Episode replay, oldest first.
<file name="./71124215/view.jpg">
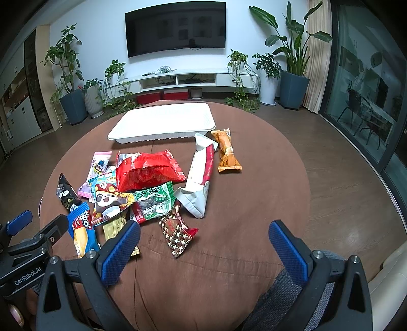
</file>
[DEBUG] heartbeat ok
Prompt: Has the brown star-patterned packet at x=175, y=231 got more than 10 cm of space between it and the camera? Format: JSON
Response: {"estimate": true}

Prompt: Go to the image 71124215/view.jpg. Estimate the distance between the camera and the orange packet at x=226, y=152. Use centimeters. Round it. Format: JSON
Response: {"estimate_cm": 27}

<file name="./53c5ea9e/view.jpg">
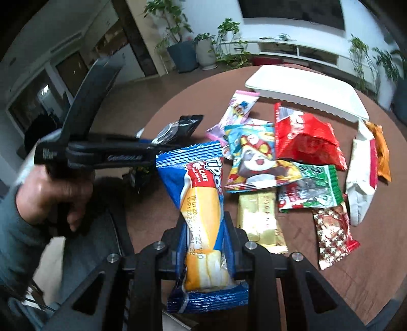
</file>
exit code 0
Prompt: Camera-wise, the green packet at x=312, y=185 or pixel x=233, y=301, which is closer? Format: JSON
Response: {"estimate": "pixel x=233, y=301"}

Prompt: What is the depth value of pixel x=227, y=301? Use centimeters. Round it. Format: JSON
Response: {"estimate_cm": 8}

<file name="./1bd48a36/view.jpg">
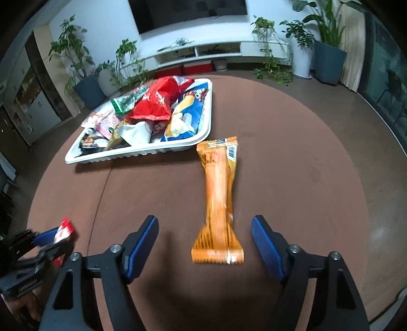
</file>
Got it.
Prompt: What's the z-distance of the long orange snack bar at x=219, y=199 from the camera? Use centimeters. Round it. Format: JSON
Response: {"estimate_cm": 12}

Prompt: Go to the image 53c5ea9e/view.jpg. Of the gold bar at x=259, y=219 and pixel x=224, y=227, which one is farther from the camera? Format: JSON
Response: {"estimate": "gold bar at x=259, y=219"}

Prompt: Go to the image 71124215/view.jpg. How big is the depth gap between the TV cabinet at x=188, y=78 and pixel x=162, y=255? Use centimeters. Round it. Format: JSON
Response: {"estimate_cm": 164}

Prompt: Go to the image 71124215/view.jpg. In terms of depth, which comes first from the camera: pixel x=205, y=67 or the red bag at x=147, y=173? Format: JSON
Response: {"estimate": "red bag at x=147, y=173"}

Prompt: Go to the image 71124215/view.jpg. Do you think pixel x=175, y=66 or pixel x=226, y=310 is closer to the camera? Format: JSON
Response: {"estimate": "pixel x=226, y=310"}

